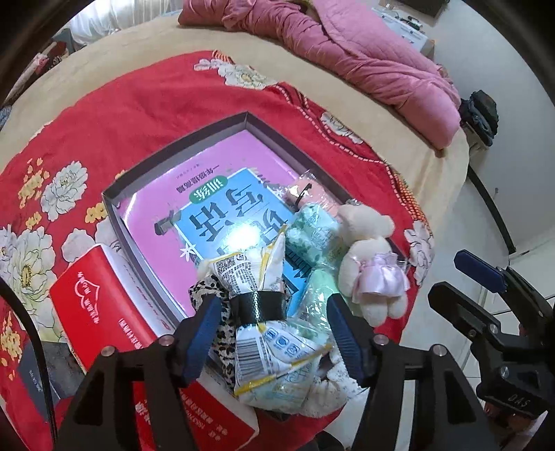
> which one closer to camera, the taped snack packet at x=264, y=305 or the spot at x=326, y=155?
The taped snack packet at x=264, y=305 is nearer the lens.
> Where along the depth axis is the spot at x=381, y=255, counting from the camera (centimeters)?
The depth is 15.5 centimeters.
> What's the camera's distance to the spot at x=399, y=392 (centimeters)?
The camera is 4.6 centimeters from the spot at x=399, y=392.
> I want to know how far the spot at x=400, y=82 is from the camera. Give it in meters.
Around 0.350 meters.
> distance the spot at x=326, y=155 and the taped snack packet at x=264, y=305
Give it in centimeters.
Roughly 24.4 centimeters in a straight line.
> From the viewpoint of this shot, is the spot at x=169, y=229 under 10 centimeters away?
no
